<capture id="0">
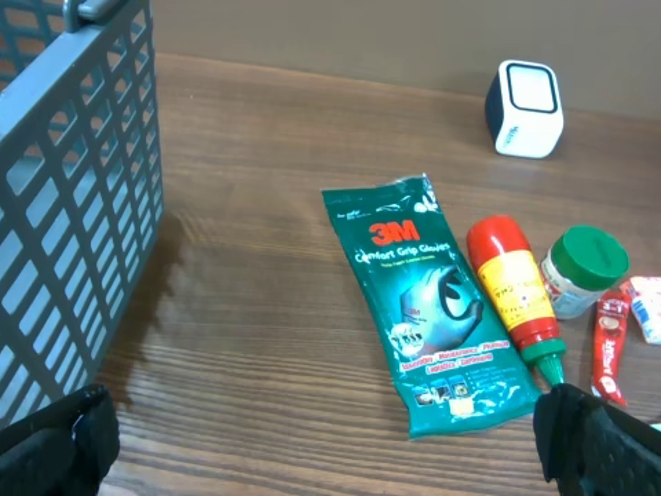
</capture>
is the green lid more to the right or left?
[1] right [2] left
1
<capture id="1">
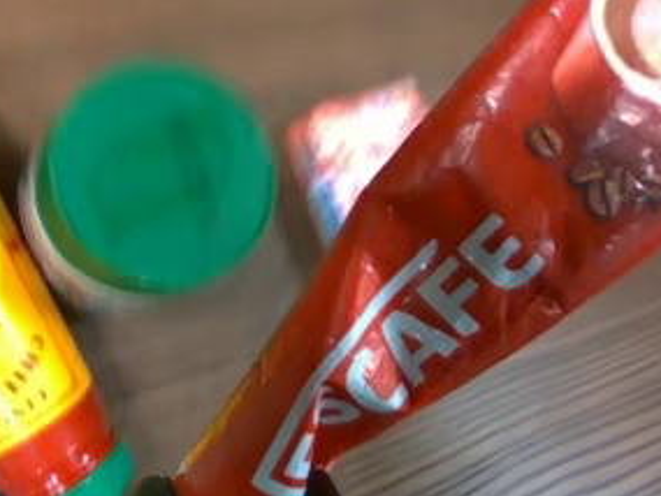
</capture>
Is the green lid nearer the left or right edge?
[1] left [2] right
1
